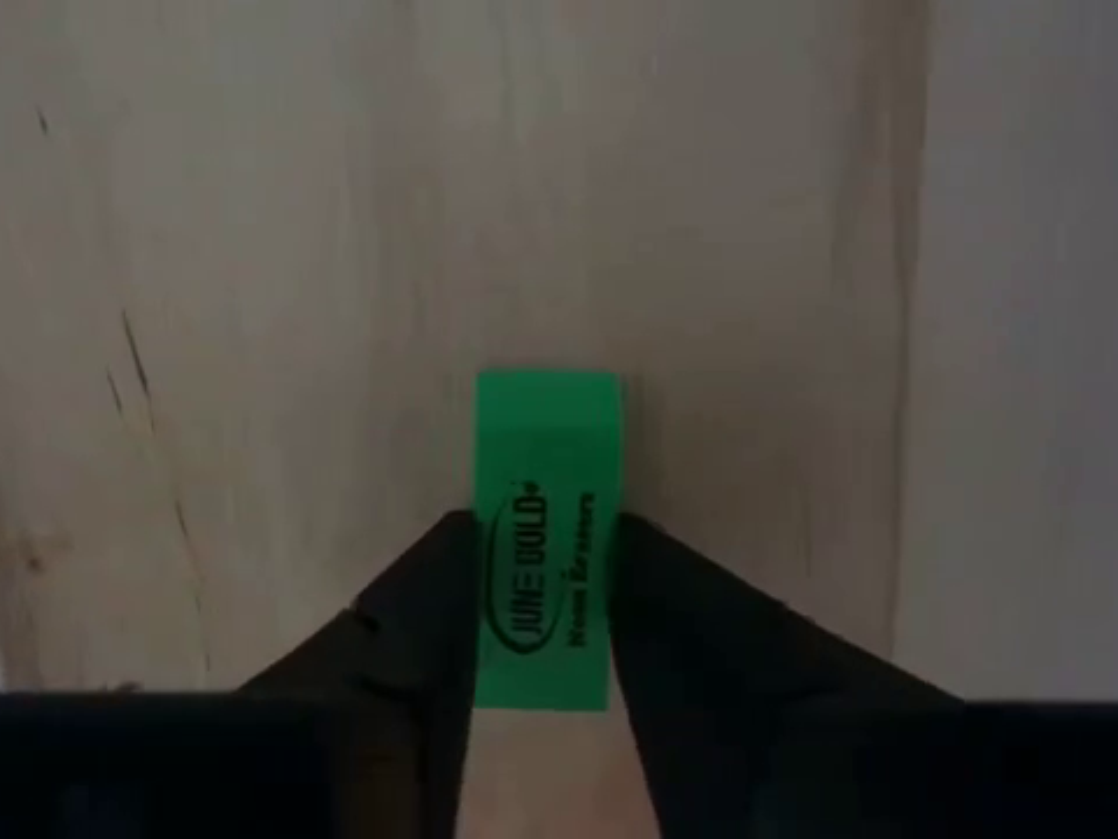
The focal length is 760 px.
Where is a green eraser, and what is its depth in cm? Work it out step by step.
Location: (548, 537)
Edge pixels: (548, 369), (548, 709)
Size in pixels = 709 - 369 = 340 px
Real size ~ 4.4 cm
Distance from the camera = focal length * real size / size in pixels = 760 * 4.4 / 340 = 9.8 cm
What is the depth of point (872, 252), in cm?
9.6
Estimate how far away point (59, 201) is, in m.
0.099
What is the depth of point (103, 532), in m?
0.110
